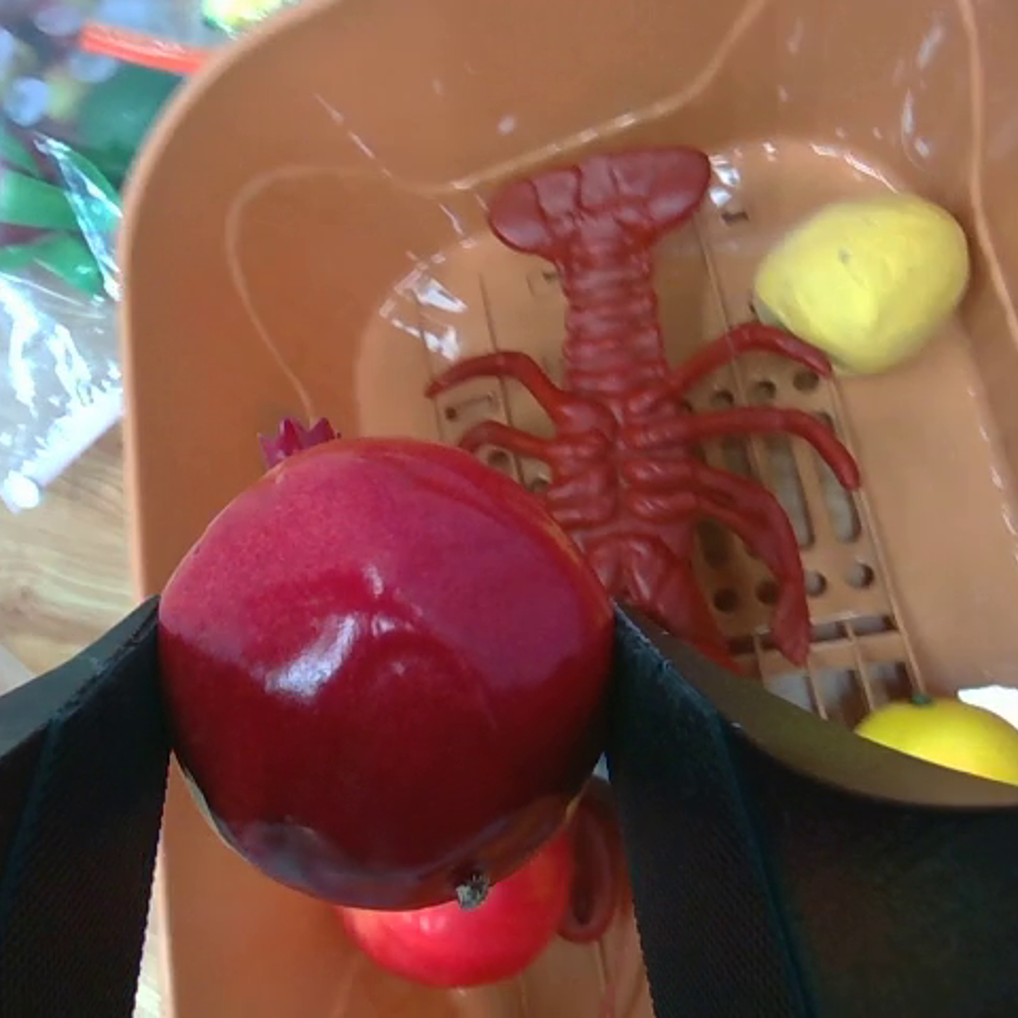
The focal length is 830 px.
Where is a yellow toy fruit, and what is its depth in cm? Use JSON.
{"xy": [866, 276], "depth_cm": 25.7}
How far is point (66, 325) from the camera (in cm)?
46.9
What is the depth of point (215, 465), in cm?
28.0
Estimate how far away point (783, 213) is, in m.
0.32
